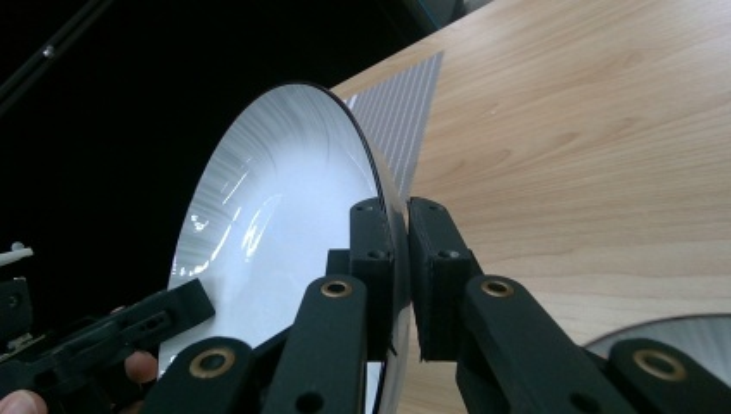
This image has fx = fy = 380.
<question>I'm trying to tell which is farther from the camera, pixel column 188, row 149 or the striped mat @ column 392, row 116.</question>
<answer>pixel column 188, row 149</answer>
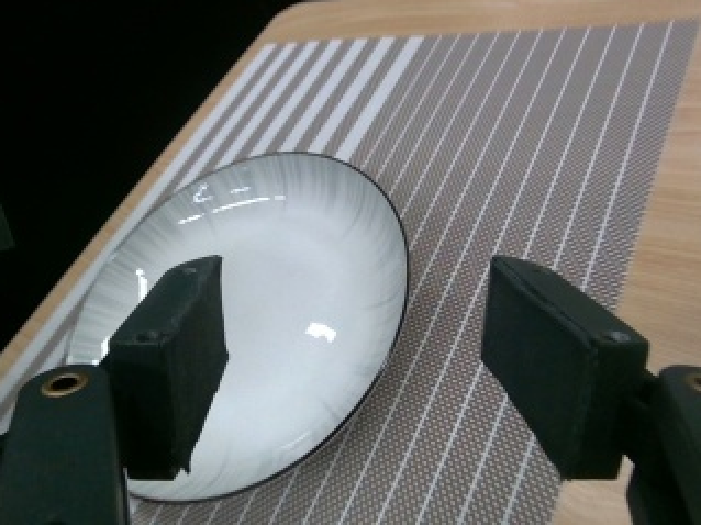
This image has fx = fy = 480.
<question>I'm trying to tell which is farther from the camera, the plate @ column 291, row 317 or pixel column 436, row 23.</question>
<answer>pixel column 436, row 23</answer>
